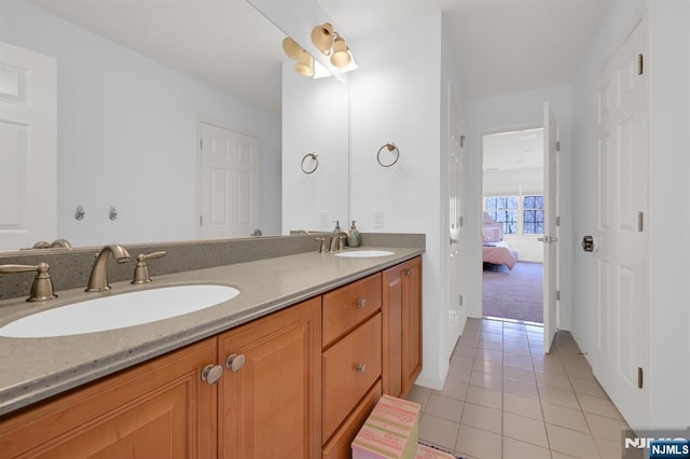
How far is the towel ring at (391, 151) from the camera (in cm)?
211.7
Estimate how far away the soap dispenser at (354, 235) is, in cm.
217.0
